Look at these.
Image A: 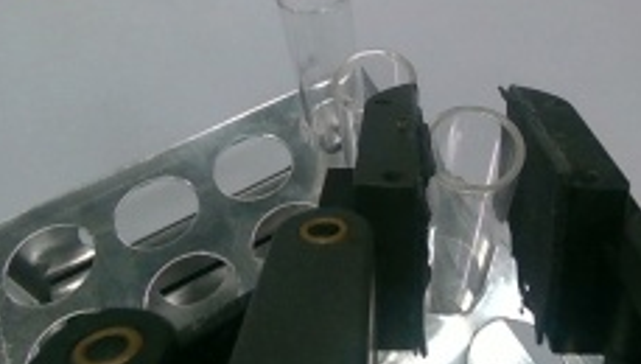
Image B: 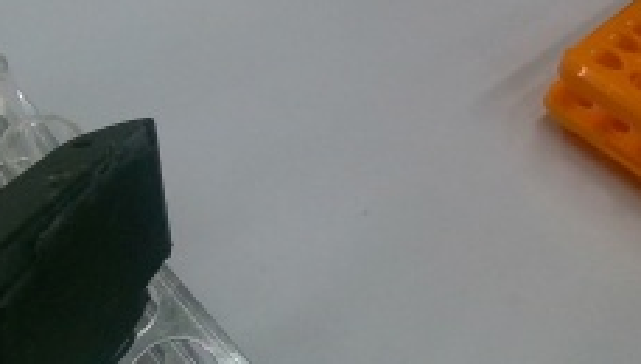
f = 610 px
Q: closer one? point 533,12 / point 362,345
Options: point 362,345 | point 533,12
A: point 362,345
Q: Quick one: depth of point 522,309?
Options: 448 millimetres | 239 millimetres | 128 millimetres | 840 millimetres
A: 239 millimetres
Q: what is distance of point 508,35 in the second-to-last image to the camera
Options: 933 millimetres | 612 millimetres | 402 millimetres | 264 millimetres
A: 264 millimetres
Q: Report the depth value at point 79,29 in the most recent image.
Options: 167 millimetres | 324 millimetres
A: 324 millimetres
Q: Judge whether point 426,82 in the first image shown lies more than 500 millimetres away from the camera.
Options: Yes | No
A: No
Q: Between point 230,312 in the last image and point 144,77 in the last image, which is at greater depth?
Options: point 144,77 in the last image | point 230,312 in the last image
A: point 144,77 in the last image
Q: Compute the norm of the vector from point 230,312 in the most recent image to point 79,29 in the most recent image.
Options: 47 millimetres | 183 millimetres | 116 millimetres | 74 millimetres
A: 183 millimetres
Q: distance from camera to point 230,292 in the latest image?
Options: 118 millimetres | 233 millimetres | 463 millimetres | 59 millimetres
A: 233 millimetres
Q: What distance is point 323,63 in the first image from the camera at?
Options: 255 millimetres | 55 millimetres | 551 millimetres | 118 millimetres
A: 118 millimetres
